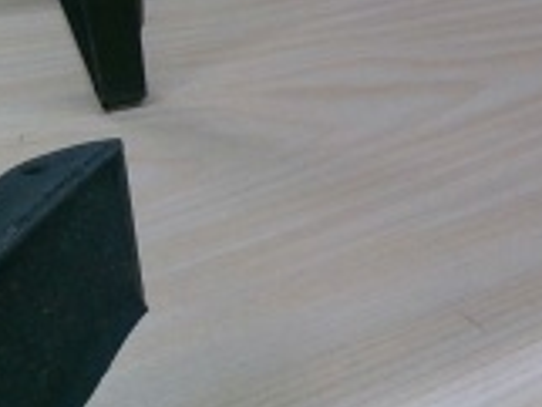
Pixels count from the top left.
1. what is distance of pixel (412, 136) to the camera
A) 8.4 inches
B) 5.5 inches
A) 8.4 inches
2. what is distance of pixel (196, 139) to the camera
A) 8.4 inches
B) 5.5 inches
A) 8.4 inches
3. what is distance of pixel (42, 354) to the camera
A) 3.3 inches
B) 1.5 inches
A) 3.3 inches
